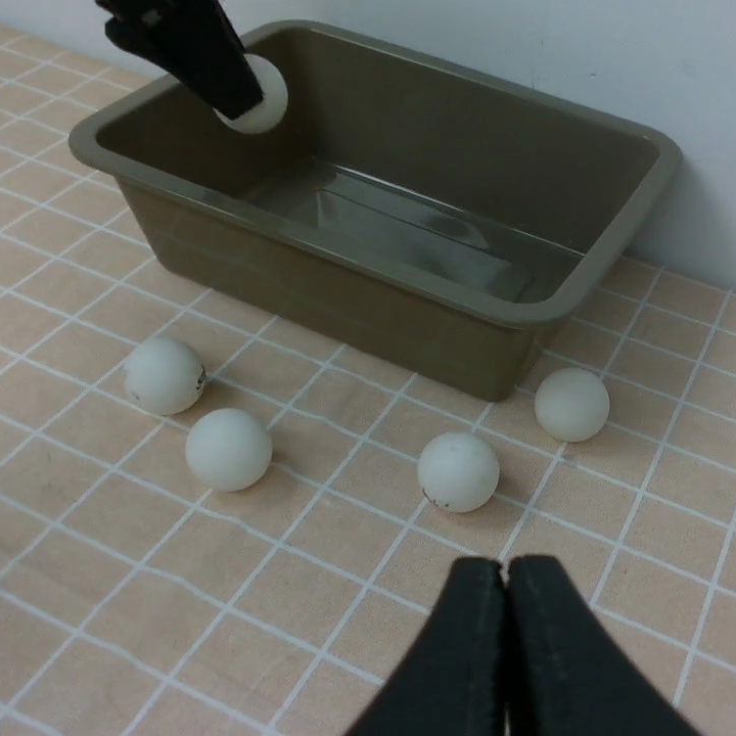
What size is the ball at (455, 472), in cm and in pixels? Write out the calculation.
Actual size ≈ 3.9 cm
Edge pixels: (418, 472), (499, 472)
Apparent size = 499 − 418 = 81 px
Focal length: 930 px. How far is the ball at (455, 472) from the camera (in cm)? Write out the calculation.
Distance = focal length × actual size / apparent size = 930 × 3.9 / 81 = 44.8 cm
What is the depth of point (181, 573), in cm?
41.9
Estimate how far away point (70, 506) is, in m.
0.441
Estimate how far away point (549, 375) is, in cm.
49.8
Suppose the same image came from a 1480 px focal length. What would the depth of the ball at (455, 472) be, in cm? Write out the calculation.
Distance = focal length × actual size / apparent size = 1480 × 3.9 / 81 = 71.3 cm
